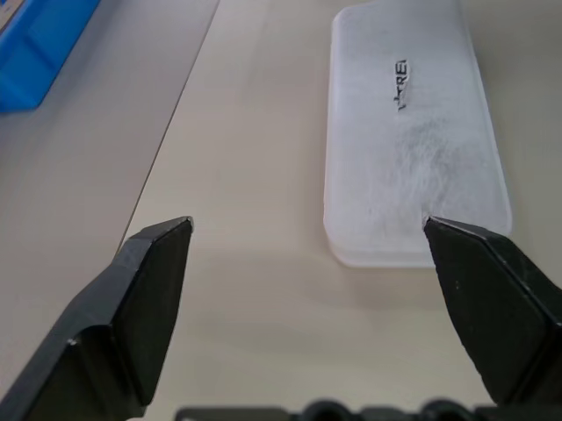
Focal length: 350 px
Operator: Judging from the image, how far is point column 253, row 25 from point column 174, row 179?
A: 169 millimetres
B: 250 millimetres
Robot: A: 169 millimetres
Operator: Point column 472, row 354 to point column 441, row 197, how far?
A: 53 millimetres
B: 102 millimetres
C: 379 millimetres
D: 196 millimetres
Robot: B: 102 millimetres
Operator: Which has more distance from the camera: point column 370, row 192 or point column 441, row 26?
A: point column 370, row 192
B: point column 441, row 26
Robot: B: point column 441, row 26
Operator: What is the Euclidean distance between point column 479, row 231 and point column 441, row 26?
A: 648 millimetres
B: 351 millimetres
C: 190 millimetres
Robot: C: 190 millimetres
Operator: Which object has the greater depth, point column 472, row 354 or point column 174, row 179?
A: point column 472, row 354
B: point column 174, row 179
Robot: B: point column 174, row 179
